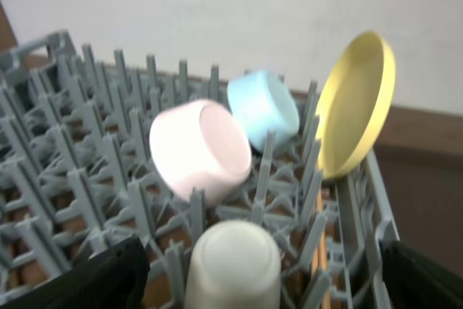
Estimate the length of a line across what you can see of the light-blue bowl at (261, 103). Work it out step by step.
Physical size ≈ 10.2 cm
Edge pixels: (246, 75), (283, 144)
Size in the image = √((283 − 246)² + (144 − 75)²) = 78 px
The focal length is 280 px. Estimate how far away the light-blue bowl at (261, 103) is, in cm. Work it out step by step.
Depth = focal length × physical size / size in the image = 280 × 10.2 / 78 = 36.6 cm
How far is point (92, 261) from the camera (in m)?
0.073
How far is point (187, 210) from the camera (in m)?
0.304
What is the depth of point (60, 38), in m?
0.444
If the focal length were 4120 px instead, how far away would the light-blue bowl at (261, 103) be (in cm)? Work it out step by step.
Depth = focal length × physical size / size in the image = 4120 × 10.2 / 78 = 538.8 cm
